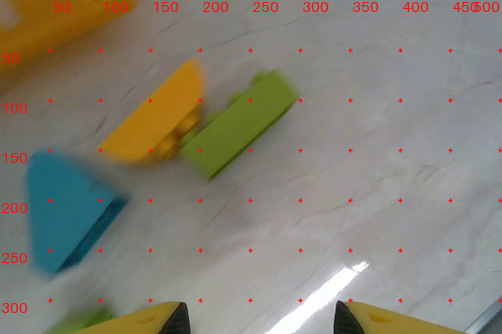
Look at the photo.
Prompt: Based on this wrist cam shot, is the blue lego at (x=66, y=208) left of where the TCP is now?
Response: yes

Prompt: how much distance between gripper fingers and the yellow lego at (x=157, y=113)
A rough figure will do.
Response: ~108 millimetres

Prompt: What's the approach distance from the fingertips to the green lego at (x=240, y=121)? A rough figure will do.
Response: ~91 millimetres

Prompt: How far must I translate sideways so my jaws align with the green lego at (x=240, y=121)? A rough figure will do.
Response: left: 10 millimetres

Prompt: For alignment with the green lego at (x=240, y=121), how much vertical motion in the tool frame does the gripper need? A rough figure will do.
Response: up: 36 millimetres

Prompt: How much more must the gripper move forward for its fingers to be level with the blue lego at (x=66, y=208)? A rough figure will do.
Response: ~63 millimetres

